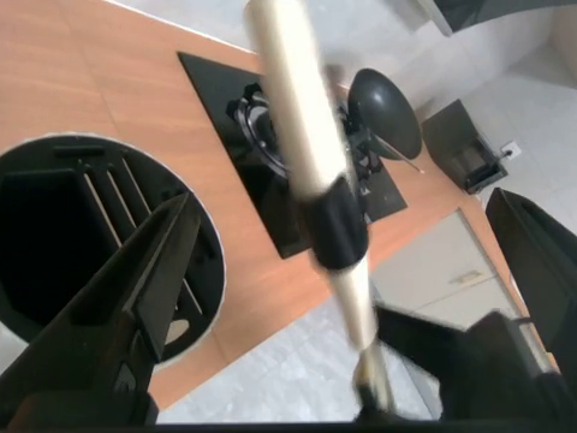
pixel 180,136 distance from viewpoint (cm) = 64.2
more distant: pixel 511,399 or pixel 220,100 = pixel 220,100
depth order pixel 398,171 vs pixel 43,117 - farther = pixel 398,171
